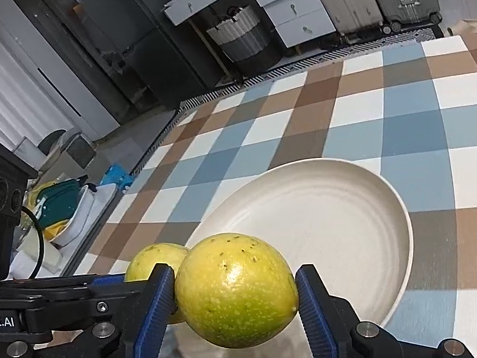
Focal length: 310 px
Could a parallel gripper set to 20 millimetres close around the yellow-green fruit at [235, 284]? True or false? False.
What's the z-distance of the yellow-green fruit at [235, 284] from the camera? Roughly is fine. 103 millimetres.
What's the range from the camera to the plate? Roughly is fine. 240 millimetres.
Taking depth into account, what's the distance between the yellow-green fruit at [235, 284] and the plate at [331, 215]? Roughly is fine. 159 millimetres.
